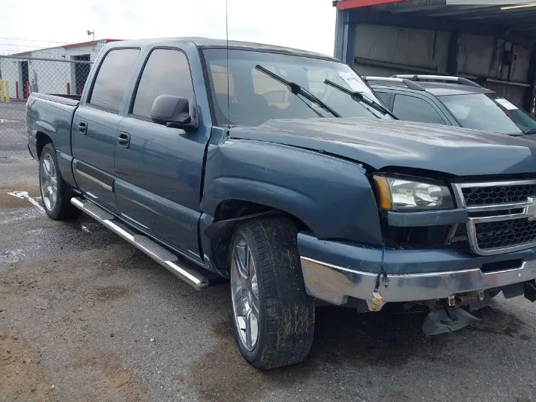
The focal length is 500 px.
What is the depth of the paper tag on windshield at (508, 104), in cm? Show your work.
Edge pixels: (494, 99), (518, 108)
Actual span ≈ 33.6 cm
Span in the image = sqrt((518 - 494)^2 + (108 - 99)^2) = 26 px
Distance = focal length * actual span / span in the image = 500 * 33.6 / 26 = 646.2 cm
